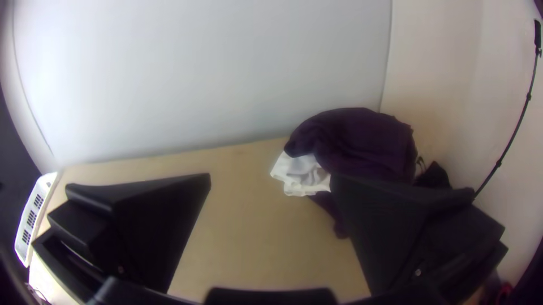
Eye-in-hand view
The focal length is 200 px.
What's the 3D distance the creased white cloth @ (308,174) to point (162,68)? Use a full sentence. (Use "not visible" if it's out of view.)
In the real scene, the creased white cloth @ (308,174) and point (162,68) are separated by 51.1 centimeters, point to point.

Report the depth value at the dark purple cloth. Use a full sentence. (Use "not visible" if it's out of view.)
The z-distance from the camera to the dark purple cloth is 29.5 centimeters.

